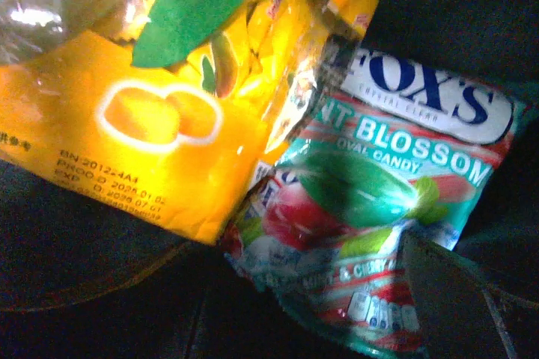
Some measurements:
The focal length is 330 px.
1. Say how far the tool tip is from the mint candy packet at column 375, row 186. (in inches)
Approximately 1.7 in.
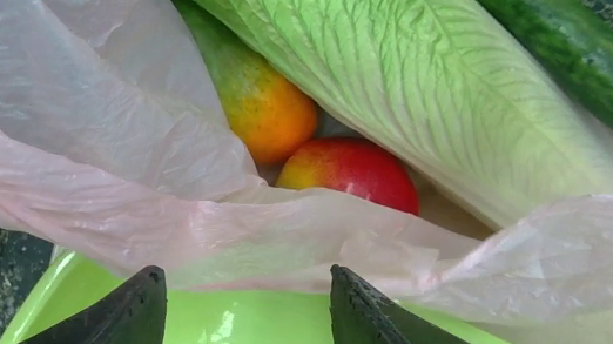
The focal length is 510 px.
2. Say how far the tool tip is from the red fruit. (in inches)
Approximately 4.5 in.
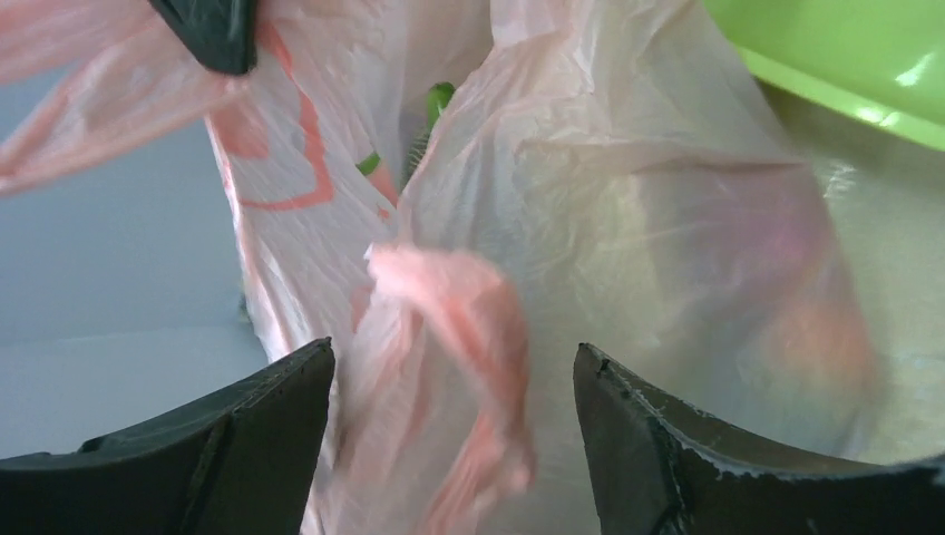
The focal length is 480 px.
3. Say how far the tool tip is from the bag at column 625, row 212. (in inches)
Approximately 3.9 in.
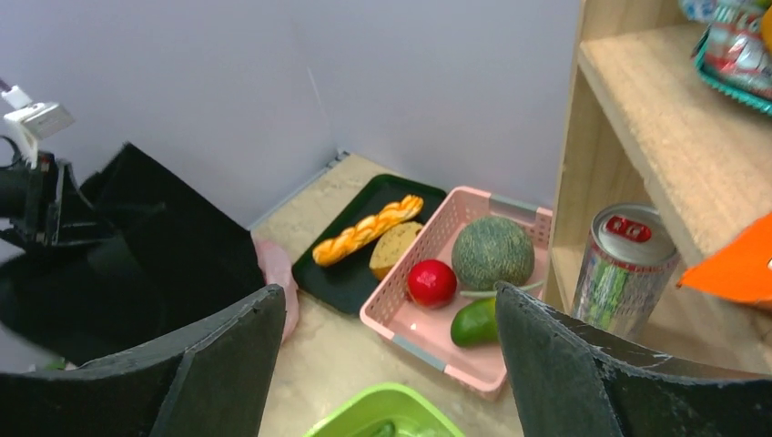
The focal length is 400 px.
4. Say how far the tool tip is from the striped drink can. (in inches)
Approximately 6.5 in.
